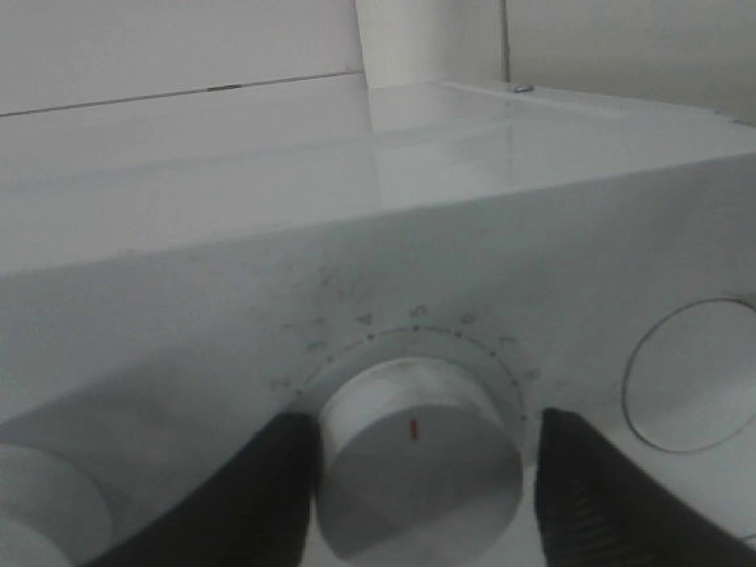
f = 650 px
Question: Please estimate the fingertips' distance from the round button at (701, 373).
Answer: ~62 millimeters

